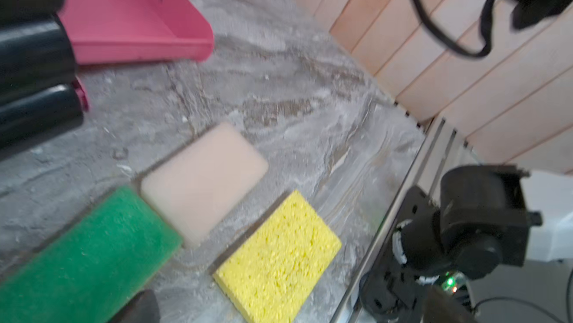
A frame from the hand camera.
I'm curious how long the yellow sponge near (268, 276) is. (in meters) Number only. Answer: 0.118
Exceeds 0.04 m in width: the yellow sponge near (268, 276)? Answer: Yes
